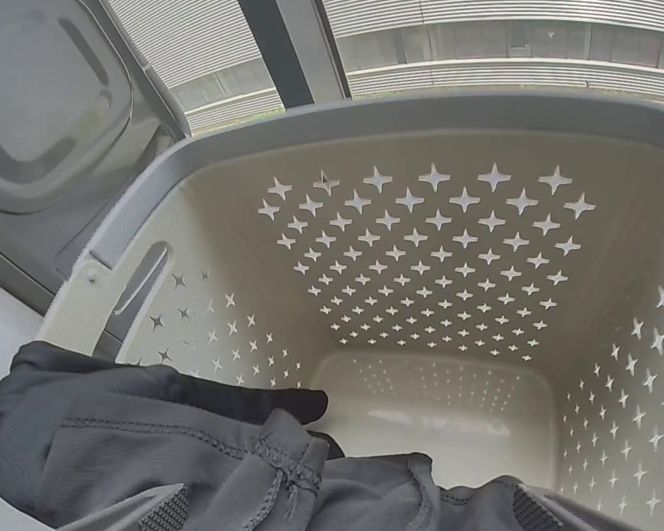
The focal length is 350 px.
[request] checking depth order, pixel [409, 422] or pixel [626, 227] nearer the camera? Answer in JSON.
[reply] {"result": "pixel [626, 227]"}
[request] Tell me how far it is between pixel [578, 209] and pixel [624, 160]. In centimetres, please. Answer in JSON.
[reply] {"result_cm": 4.8}
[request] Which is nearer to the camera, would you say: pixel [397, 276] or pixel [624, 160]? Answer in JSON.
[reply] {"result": "pixel [624, 160]"}
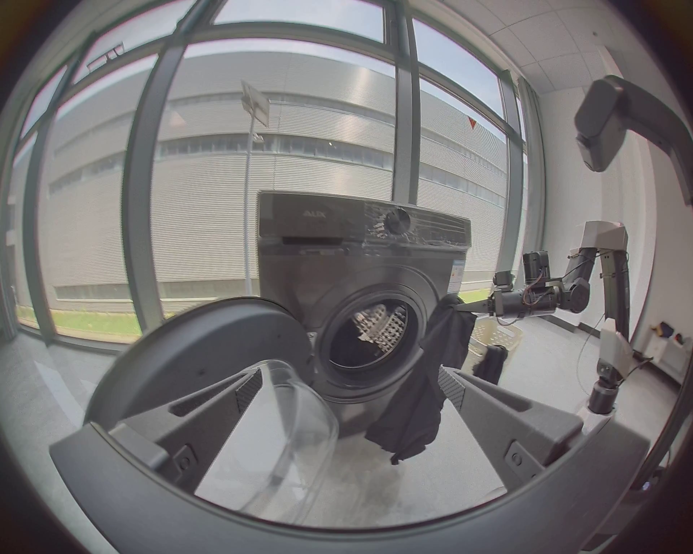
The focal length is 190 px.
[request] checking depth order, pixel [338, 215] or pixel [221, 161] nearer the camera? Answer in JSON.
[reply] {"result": "pixel [338, 215]"}
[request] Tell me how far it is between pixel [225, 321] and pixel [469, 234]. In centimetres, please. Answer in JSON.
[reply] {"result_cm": 62.5}
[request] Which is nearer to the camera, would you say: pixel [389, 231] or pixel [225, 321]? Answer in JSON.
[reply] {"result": "pixel [225, 321]"}
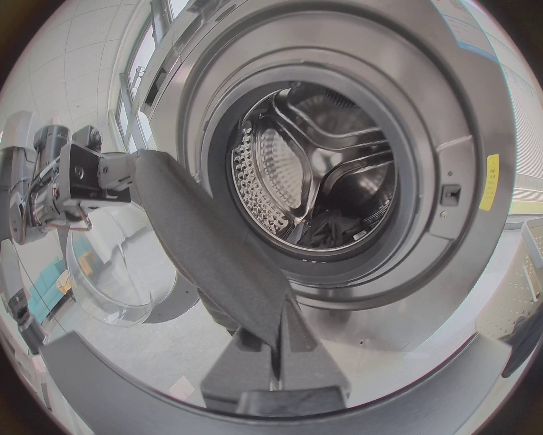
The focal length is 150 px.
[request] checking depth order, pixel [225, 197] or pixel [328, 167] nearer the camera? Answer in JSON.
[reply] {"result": "pixel [225, 197]"}
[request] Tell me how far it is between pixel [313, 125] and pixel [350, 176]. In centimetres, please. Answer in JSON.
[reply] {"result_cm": 18.1}
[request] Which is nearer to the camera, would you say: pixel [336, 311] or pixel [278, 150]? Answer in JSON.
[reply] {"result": "pixel [336, 311]"}
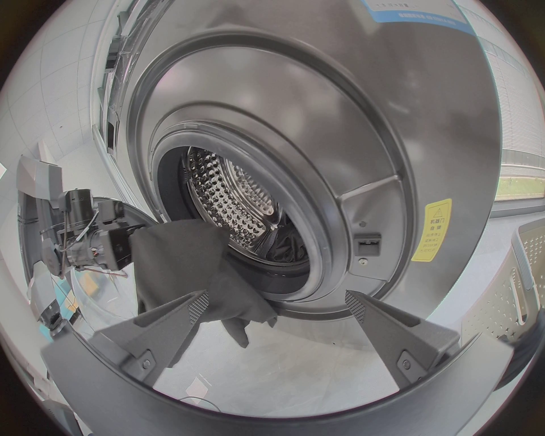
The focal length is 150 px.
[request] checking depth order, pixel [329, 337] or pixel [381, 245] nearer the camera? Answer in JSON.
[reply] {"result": "pixel [381, 245]"}
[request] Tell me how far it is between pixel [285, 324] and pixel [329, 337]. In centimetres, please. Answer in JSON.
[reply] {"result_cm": 12.4}
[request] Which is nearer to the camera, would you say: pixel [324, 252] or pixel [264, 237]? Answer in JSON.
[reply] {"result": "pixel [324, 252]"}
